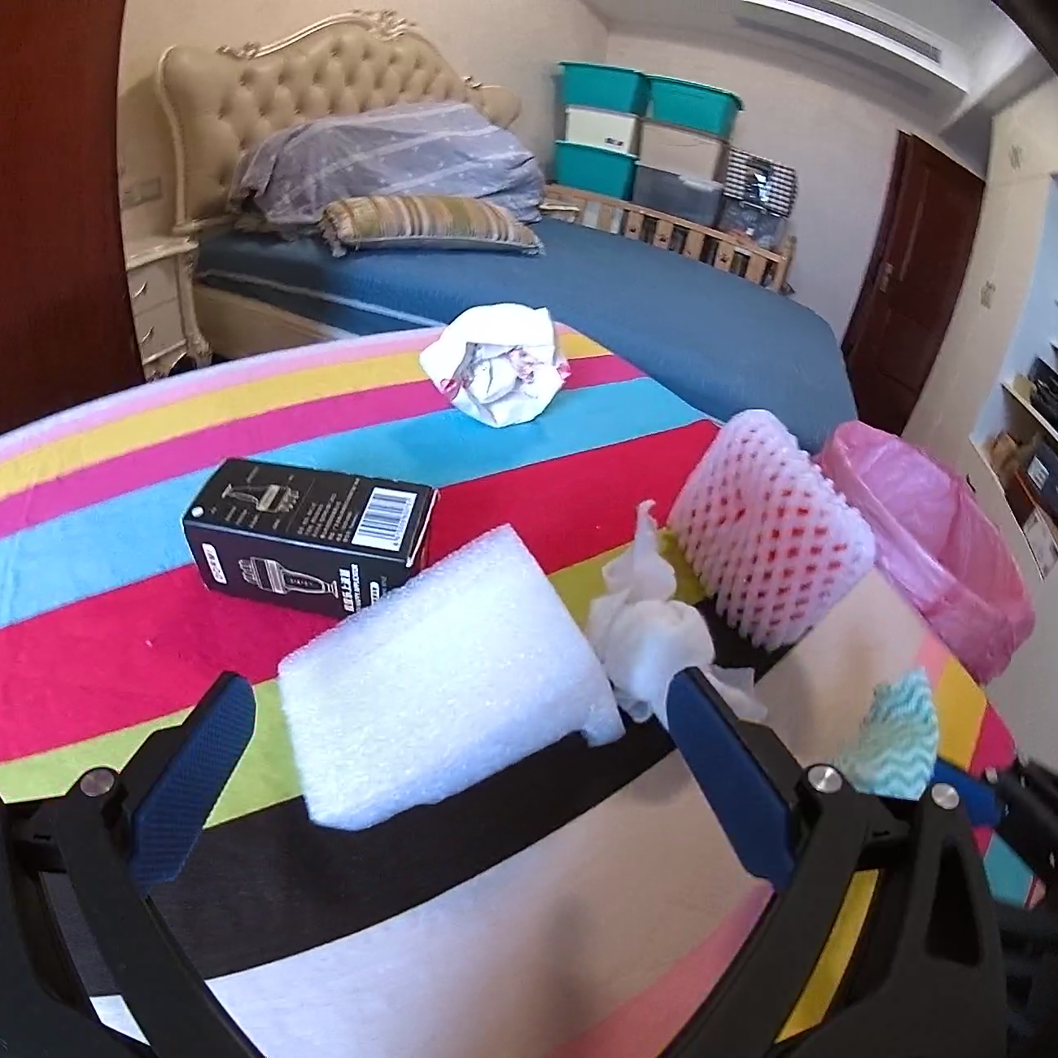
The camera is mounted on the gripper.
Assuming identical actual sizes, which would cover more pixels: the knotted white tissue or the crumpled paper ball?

the knotted white tissue

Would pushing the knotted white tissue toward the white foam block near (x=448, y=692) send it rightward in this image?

no

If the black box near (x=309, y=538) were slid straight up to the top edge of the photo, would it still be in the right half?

no

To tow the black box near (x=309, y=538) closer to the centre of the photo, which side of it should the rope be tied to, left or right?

right

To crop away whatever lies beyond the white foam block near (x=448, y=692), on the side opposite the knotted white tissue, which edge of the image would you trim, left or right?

left

